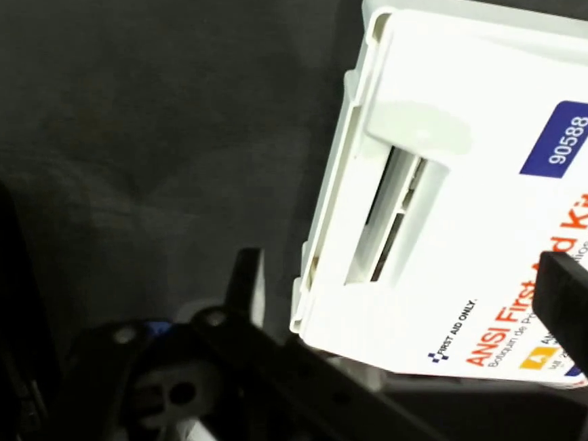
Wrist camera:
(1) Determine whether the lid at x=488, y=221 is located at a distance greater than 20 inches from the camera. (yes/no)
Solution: No
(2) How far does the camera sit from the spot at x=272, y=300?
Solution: About 15.1 inches
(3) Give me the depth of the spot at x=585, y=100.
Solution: About 7.6 inches
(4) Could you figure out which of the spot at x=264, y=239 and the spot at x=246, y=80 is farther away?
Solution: The spot at x=264, y=239
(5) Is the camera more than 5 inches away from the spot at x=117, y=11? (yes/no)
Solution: Yes
